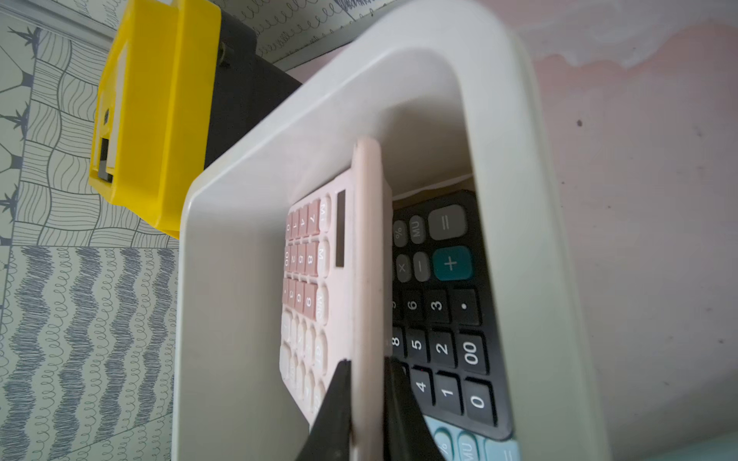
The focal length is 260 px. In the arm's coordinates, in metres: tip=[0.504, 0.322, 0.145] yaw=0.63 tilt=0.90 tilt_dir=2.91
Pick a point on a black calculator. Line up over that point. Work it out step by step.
Black calculator: pixel (439, 319)
Where the gripper would land: (444, 338)
Error right in the picture: about -0.002 m
Error up in the picture: about 0.009 m
Picture right, in the arm's axes = (cos(yaw), sin(yaw)) = (cos(0.63), sin(0.63)) = (0.808, 0.589)
Picture up, in the arm's axes = (-sin(yaw), cos(yaw)) = (-0.589, 0.808)
Move = error right * picture right + error up * picture up = -0.002 * (0.808, 0.589) + 0.009 * (-0.589, 0.808) = (-0.007, 0.006) m
Target = tip + move = (0.504, 0.322) + (-0.007, 0.006) = (0.497, 0.328) m
Length of the move = sqrt((-0.007)^2 + 0.006^2) = 0.009 m
Lined up before moving (within 0.02 m)? 0.009 < 0.02, so yes
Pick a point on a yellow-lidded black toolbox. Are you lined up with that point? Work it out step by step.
Yellow-lidded black toolbox: pixel (160, 120)
Where the gripper would land: (444, 338)
Error right in the picture: about -0.163 m
Error up in the picture: about 0.136 m
Picture right, in the arm's axes = (cos(yaw), sin(yaw)) = (cos(0.63), sin(0.63)) = (0.808, 0.589)
Picture up, in the arm's axes = (-sin(yaw), cos(yaw)) = (-0.589, 0.808)
Move = error right * picture right + error up * picture up = -0.163 * (0.808, 0.589) + 0.136 * (-0.589, 0.808) = (-0.212, 0.014) m
Target = tip + move = (0.504, 0.322) + (-0.212, 0.014) = (0.292, 0.336) m
Length of the move = sqrt((-0.212)^2 + 0.014^2) = 0.212 m
Lined up (within 0.02 m)? 0.212 >= 0.02, so no
